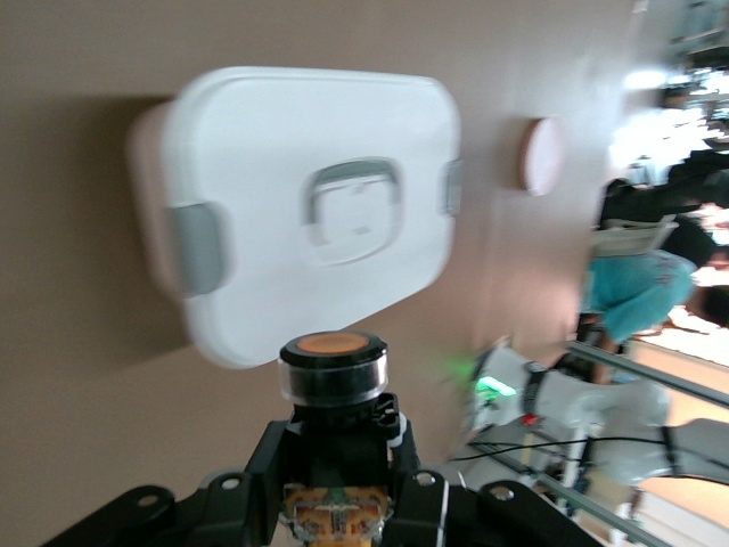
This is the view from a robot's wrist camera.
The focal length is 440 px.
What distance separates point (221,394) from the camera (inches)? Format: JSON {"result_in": 21.4}
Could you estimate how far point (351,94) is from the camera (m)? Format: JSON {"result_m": 0.387}
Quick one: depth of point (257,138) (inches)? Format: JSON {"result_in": 12.9}
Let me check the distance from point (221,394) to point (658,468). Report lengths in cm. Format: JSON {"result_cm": 81.5}
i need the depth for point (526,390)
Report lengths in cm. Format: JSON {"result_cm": 102.7}
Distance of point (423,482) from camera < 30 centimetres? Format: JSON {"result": true}
